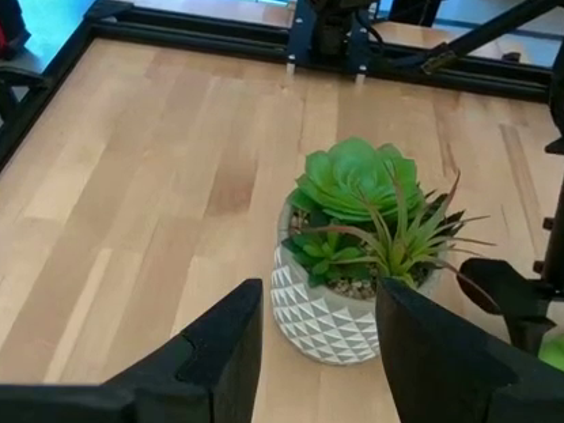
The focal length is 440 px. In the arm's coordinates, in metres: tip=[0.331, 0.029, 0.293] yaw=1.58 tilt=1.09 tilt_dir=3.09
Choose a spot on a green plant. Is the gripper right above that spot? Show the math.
Green plant: pixel (362, 246)
Where the gripper would land: below the picture
Gap right in the picture ≈ 0.063 m
Gap up in the picture ≈ 0.131 m
Picture right, in the arm's axes = (cos(yaw), sin(yaw)) = (cos(1.58), sin(1.58)) = (-0.009, 1.000)
Picture up, in the arm's axes = (-sin(yaw), cos(yaw)) = (-1.000, -0.009)
Move = gap right · picture right + gap up · picture up = 0.063 · (-0.009, 1.000) + 0.131 · (-1.000, -0.009) = (-0.132, 0.062) m
New position = tip + move = (0.331, 0.029) + (-0.132, 0.062) = (0.199, 0.091) m
Distance to move = √((-0.132)² + 0.062²) = 0.146 m
Lined up (within 0.02 m)? 0.146 ≥ 0.02, so no
